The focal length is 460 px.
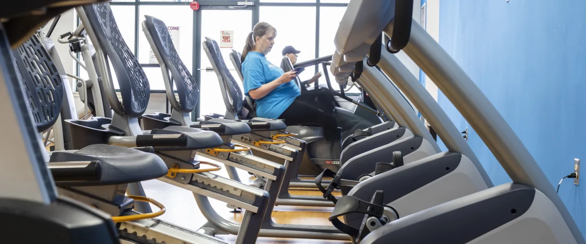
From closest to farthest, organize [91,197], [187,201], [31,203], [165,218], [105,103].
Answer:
[31,203] < [91,197] < [165,218] < [187,201] < [105,103]

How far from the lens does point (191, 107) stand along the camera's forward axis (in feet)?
7.29

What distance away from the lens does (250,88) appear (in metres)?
3.31

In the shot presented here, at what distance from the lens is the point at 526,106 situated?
218cm

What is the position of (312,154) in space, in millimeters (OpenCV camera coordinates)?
(158, 259, 3711)

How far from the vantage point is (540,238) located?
92 cm

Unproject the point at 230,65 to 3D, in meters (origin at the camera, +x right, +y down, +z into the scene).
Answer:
(-1.10, -0.99, 8.18)

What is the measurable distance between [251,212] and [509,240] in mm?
856

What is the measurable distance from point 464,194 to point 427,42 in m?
0.58

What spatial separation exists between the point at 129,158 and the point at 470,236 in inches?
27.1

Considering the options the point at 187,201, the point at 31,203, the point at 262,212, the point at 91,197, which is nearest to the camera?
the point at 31,203

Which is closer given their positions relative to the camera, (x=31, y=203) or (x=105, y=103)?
(x=31, y=203)

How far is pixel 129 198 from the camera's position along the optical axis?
3.34 ft

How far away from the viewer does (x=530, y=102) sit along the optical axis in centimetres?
212

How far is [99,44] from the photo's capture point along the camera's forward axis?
1564mm

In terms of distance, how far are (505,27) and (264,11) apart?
6014mm

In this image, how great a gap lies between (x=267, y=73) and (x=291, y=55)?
155cm

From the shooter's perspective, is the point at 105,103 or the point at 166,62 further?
the point at 105,103

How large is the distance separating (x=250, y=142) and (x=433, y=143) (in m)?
1.15

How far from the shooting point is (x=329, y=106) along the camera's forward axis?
12.2ft

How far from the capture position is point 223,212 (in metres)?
2.68

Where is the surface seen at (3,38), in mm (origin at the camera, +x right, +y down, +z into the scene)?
(-217, -63, 347)

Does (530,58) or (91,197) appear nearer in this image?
(91,197)
